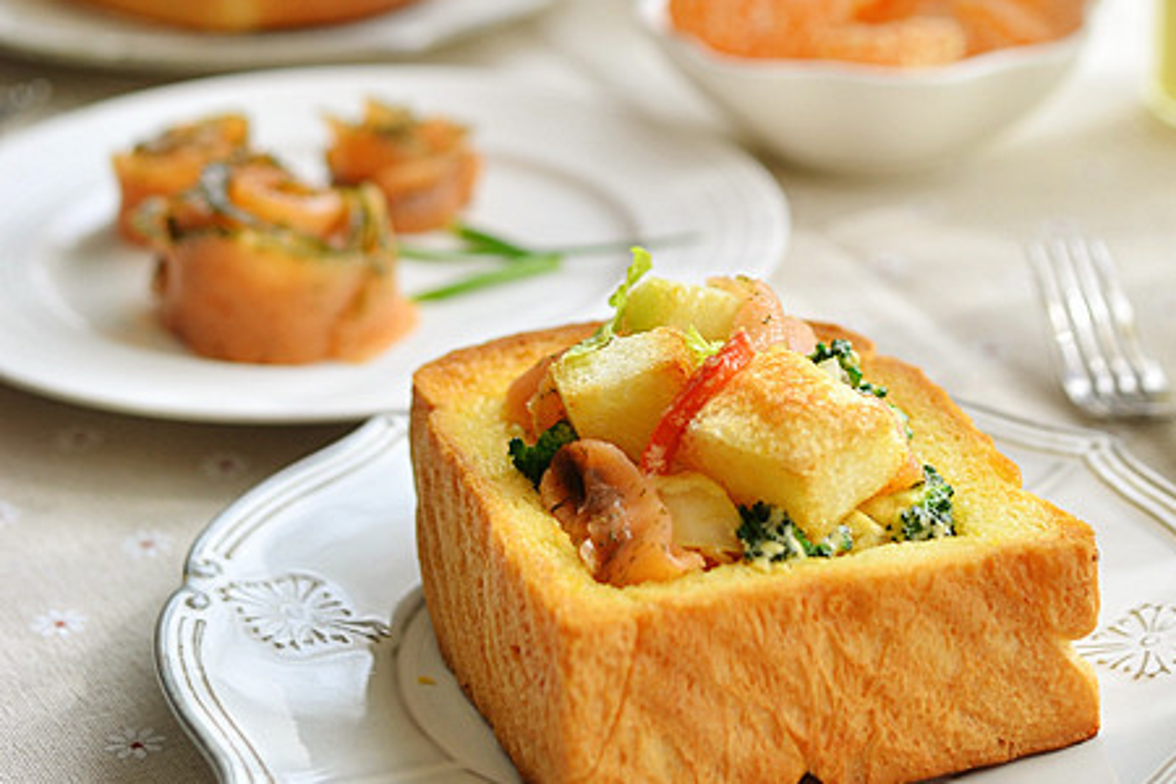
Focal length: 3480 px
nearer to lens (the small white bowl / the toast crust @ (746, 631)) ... the toast crust
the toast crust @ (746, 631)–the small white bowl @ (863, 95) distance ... 0.29 meters
